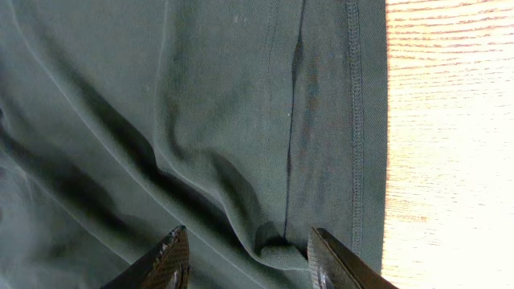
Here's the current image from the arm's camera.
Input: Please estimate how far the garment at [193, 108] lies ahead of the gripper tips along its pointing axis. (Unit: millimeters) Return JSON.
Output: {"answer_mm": 116}
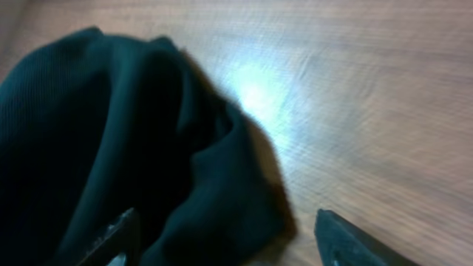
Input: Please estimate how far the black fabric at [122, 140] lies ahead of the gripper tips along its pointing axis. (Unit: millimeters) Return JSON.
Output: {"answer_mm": 40}
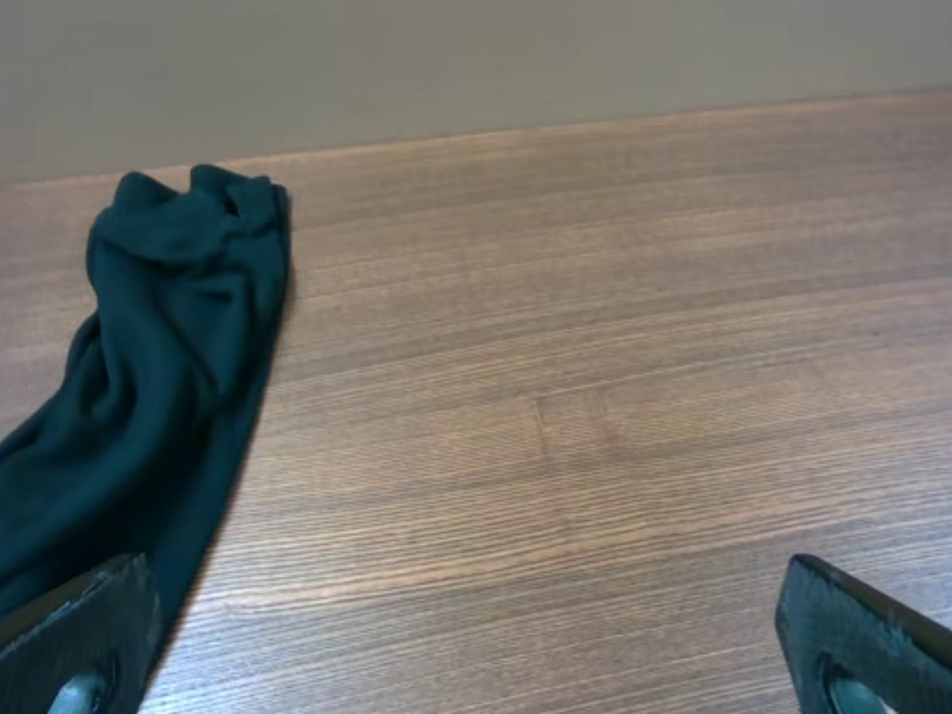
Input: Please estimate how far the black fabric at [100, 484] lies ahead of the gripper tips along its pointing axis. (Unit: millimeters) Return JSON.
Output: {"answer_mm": 164}
